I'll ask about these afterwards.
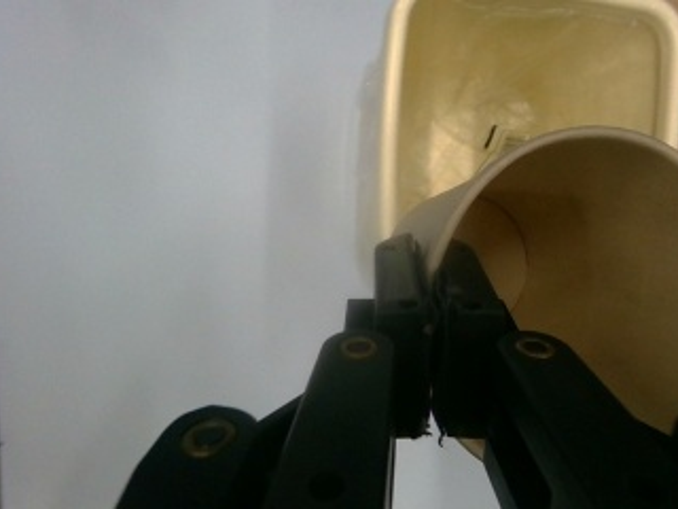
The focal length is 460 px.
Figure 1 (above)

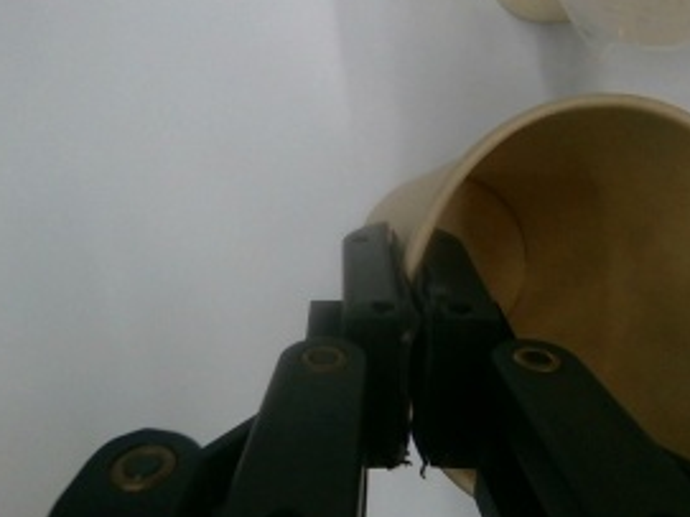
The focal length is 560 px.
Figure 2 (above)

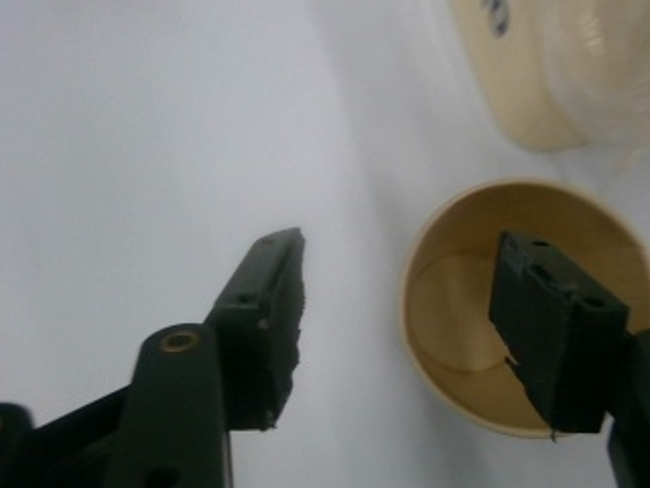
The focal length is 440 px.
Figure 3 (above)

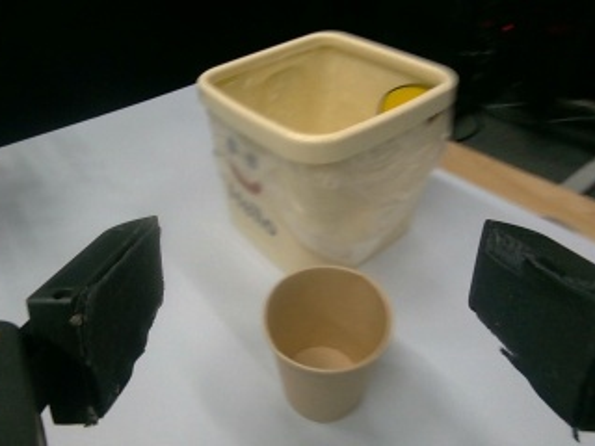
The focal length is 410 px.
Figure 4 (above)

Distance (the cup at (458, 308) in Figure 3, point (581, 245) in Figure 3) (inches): 2.9
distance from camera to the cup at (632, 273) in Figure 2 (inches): 6.4
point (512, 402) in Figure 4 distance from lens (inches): 10.8
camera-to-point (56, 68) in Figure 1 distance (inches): 13.3
